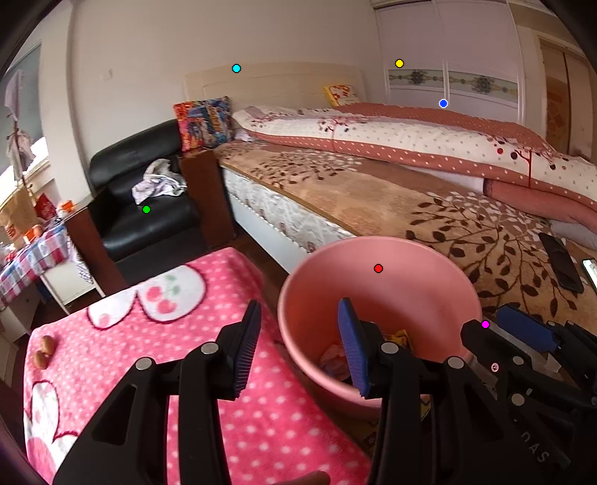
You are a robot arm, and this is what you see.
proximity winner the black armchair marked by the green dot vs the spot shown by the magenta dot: spot shown by the magenta dot
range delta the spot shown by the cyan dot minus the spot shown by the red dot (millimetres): 996
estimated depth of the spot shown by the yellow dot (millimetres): 1903
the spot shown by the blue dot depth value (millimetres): 1772
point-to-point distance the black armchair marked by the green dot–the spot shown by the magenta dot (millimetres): 1353
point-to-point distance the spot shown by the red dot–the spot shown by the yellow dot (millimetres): 2934
